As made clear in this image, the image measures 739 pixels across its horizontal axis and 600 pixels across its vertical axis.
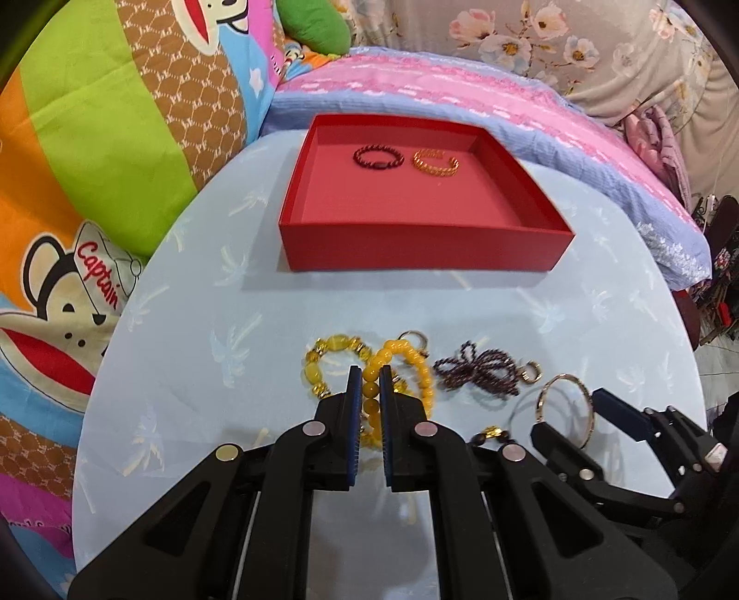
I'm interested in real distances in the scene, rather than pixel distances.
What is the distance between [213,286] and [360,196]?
0.17 m

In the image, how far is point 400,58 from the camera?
2.342 feet

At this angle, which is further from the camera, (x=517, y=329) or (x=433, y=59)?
(x=433, y=59)

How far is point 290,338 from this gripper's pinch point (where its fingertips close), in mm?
79

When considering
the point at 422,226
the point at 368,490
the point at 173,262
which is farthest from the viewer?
the point at 173,262

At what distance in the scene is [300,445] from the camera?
0.06 m

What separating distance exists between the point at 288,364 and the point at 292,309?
4.3 cm

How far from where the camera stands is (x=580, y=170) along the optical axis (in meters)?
0.39

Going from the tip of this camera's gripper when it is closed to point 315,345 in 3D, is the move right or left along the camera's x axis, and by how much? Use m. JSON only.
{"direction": "left", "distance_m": 0.035}

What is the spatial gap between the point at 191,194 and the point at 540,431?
1.309ft

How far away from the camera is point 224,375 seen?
0.17 metres

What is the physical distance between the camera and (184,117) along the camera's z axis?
23.0cm

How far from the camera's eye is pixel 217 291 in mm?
205

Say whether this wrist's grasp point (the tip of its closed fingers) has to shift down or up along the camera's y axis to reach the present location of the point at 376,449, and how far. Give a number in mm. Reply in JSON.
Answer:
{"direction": "down", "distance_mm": 53}

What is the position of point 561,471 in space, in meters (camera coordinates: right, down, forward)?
(0.093, 0.084, 0.096)

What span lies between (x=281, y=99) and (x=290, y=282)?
1.358 feet

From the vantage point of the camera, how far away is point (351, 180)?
0.982 ft

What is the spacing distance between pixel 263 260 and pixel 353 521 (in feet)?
0.67

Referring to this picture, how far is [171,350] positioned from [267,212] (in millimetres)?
160

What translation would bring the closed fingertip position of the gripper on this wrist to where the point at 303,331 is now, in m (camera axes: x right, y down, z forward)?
(-0.045, -0.013, 0.061)

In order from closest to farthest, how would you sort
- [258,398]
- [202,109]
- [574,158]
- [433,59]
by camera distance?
[258,398] → [202,109] → [574,158] → [433,59]

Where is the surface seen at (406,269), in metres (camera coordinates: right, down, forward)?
(0.029, -0.024, 0.225)

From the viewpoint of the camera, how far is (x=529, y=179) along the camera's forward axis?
0.25 m

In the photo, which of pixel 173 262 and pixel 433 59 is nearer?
pixel 173 262

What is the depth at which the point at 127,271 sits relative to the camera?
23.2cm

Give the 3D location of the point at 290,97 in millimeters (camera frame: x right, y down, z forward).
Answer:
(-143, -367, 406)

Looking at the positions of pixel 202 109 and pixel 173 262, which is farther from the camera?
pixel 202 109
